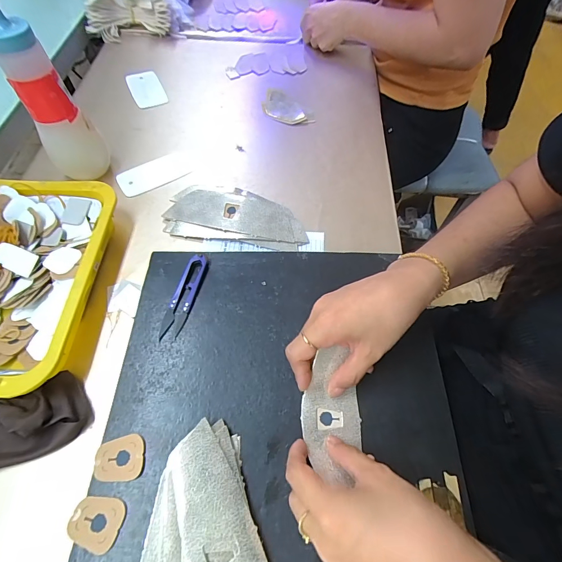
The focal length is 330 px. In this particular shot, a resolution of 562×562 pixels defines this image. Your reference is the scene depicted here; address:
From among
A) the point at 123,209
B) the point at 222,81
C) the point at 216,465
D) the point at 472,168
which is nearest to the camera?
the point at 216,465

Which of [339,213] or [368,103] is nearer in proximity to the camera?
[339,213]

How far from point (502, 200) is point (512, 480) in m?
0.26

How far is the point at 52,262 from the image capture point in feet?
1.21

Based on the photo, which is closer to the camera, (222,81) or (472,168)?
(222,81)

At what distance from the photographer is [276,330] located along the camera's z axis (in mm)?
337

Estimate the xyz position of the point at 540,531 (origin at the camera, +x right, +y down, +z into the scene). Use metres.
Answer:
(0.220, 0.212, 0.281)

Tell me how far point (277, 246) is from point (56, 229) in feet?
0.87

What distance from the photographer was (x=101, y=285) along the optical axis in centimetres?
38.2

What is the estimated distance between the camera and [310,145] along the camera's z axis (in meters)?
0.52

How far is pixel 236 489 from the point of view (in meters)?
0.26

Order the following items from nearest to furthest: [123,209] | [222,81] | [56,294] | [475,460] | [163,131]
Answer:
[475,460]
[56,294]
[123,209]
[163,131]
[222,81]

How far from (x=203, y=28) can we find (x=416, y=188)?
22.22 inches

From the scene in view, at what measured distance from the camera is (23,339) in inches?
13.38

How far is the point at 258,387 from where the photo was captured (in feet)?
1.01

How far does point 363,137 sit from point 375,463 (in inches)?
18.27

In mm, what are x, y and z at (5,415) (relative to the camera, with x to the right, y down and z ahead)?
(-241, 118, 290)

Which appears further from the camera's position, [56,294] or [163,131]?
[163,131]

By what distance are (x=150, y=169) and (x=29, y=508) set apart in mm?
405

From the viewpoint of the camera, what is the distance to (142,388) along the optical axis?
12.00 inches

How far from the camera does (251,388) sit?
12.11 inches

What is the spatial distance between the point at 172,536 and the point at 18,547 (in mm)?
141

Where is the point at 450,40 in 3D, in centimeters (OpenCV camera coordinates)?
(24.1, -34.1, 47.1)
